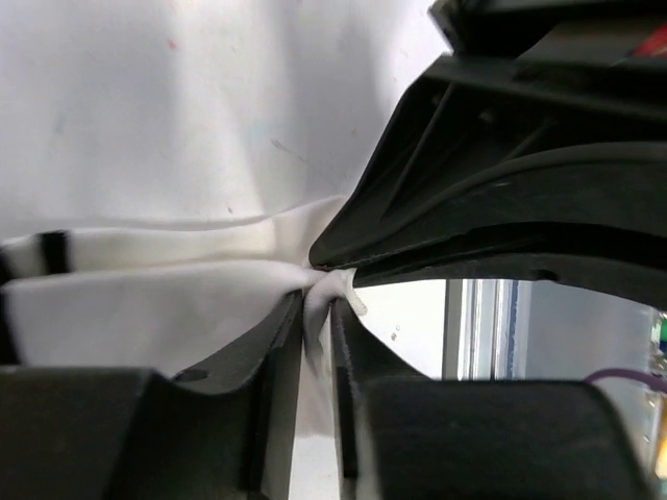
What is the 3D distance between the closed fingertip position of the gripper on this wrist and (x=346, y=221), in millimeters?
31

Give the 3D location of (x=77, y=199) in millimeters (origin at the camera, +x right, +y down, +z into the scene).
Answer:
(-73, -15, 116)

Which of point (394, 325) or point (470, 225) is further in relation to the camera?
point (394, 325)

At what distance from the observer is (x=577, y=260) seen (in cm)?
10.1

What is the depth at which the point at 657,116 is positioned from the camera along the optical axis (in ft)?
0.22

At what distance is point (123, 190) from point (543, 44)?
0.12 metres

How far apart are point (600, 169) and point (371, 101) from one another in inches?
5.18

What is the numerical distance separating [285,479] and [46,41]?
0.434 ft

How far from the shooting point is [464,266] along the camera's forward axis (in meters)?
0.12

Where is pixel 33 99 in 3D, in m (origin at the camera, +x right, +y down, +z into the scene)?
(-0.079, -0.041, 0.107)

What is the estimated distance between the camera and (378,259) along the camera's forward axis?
0.465 feet

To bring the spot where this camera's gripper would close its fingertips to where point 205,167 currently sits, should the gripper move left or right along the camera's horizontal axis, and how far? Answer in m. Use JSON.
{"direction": "left", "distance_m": 0.037}

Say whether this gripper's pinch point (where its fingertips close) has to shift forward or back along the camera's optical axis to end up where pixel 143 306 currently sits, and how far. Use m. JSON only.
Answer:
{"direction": "back", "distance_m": 0.024}

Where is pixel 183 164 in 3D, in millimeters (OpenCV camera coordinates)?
(-49, -29, 135)

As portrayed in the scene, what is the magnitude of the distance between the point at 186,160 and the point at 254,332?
6.7cm

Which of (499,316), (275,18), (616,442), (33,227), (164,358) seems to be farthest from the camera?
(499,316)

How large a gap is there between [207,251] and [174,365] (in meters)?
0.04

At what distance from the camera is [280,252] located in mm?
159

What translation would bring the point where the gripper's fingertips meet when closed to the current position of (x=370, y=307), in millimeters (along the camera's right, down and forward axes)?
(25, 9, 51)

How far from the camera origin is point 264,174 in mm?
155

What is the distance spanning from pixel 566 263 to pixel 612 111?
0.04 meters

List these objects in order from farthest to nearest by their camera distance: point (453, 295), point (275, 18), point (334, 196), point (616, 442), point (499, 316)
point (499, 316), point (453, 295), point (334, 196), point (275, 18), point (616, 442)

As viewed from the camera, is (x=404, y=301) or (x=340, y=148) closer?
(x=340, y=148)

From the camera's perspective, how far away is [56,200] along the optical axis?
0.369 ft

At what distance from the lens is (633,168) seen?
0.07 meters

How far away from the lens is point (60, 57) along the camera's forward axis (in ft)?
0.36
